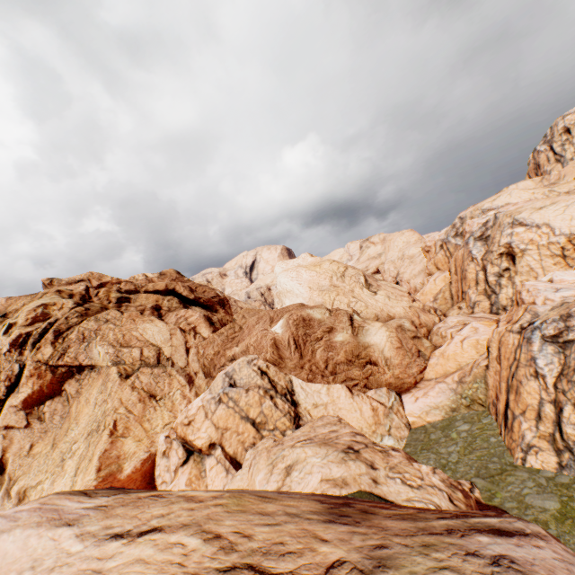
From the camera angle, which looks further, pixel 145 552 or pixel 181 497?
pixel 181 497

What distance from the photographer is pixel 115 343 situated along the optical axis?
103 feet

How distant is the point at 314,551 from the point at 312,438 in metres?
6.31

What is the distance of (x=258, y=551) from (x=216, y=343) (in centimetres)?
3411

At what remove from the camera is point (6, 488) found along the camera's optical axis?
77.7 ft

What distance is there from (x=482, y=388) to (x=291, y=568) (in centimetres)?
2756

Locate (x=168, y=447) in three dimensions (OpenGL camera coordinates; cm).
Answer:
(-1054, -1420, -2545)

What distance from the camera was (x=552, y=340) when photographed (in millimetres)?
16781

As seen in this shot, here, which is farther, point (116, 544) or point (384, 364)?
point (384, 364)

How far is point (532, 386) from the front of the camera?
54.7 ft

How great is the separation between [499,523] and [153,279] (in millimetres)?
52383

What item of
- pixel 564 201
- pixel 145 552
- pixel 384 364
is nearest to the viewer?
pixel 145 552

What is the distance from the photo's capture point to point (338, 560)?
192 centimetres

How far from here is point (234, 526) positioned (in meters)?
2.25

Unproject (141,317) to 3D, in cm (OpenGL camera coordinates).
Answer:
(-1776, -366, -3497)

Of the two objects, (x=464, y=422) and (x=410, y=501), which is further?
(x=464, y=422)

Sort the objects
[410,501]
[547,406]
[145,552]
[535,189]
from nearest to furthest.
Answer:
[145,552] → [410,501] → [547,406] → [535,189]

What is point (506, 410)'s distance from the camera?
755 inches

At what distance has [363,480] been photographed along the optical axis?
5695 mm

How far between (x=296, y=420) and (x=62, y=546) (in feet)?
81.4

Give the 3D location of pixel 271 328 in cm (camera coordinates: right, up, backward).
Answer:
(-163, -424, -2983)

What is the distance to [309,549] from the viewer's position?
2027 mm

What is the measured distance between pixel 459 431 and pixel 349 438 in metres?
20.2
